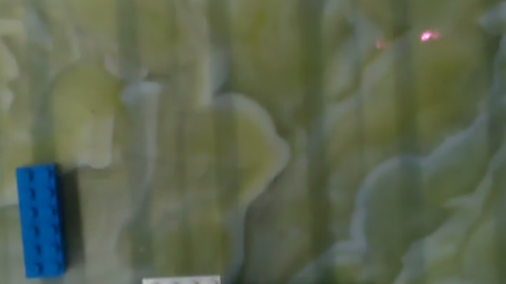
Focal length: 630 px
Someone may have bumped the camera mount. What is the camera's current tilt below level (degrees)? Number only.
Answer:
84
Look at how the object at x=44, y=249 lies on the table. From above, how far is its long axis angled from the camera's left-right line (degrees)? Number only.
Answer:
85
